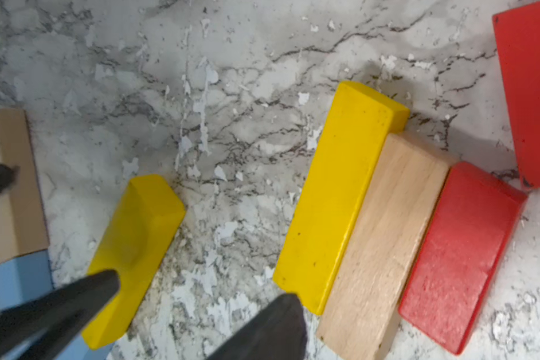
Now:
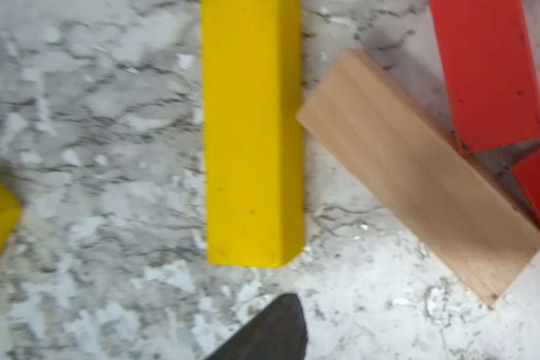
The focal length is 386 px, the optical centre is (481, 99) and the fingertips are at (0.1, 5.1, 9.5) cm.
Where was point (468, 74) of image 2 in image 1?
[531, 117]
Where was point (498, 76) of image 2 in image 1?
out of view
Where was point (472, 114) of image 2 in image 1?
[533, 154]
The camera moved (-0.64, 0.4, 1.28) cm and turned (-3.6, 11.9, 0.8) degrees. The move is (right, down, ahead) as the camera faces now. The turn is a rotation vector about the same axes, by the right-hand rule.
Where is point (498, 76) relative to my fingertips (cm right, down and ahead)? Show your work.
Match in image 1: out of view, so can't triangulate
Depth by eye ≈ 12.4 cm
Right of the camera = (x − centre x) × depth / focal length = (498 − 481) × 12.4 / 386 = 0.5 cm
Down from the camera = (y − centre y) × depth / focal length = (76 − 99) × 12.4 / 386 = -0.7 cm
From the fingertips = (right, down, depth) − fingertips = (0.5, -0.7, 12.4) − (0.1, 5.1, 9.5) = (0.4, -5.8, 2.9) cm
If I closed now, would that point be between the fingertips? no
